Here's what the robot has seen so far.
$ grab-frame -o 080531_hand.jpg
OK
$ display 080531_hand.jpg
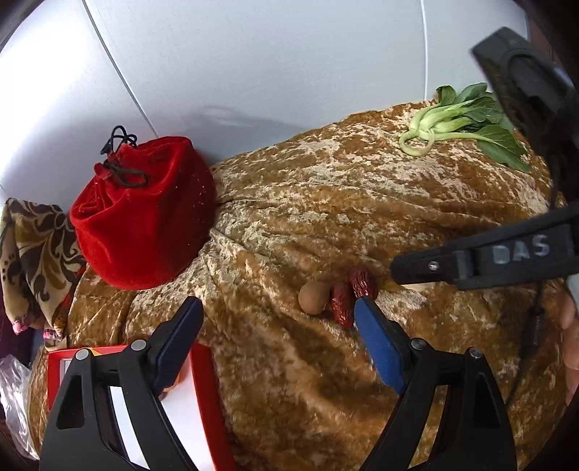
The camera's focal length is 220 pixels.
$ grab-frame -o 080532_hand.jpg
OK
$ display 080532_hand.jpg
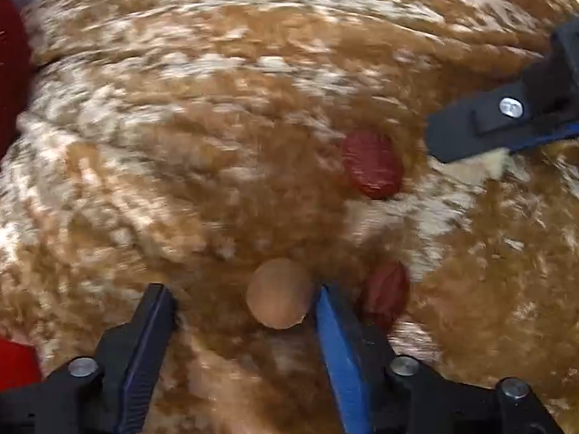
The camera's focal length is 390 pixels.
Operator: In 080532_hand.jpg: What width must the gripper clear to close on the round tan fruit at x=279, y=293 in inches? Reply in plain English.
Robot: roughly 0.8 in
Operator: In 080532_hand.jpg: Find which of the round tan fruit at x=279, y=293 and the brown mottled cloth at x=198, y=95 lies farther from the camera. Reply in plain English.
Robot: It would be the brown mottled cloth.
